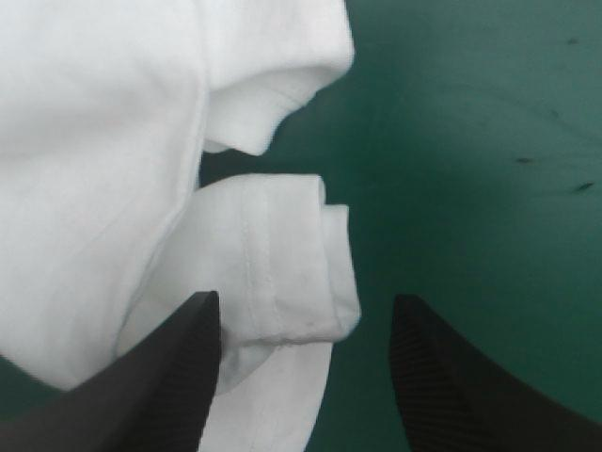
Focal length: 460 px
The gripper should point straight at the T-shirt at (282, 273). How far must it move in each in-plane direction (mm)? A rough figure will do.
left by 6; up by 9

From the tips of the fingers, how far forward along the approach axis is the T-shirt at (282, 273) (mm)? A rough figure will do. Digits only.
13

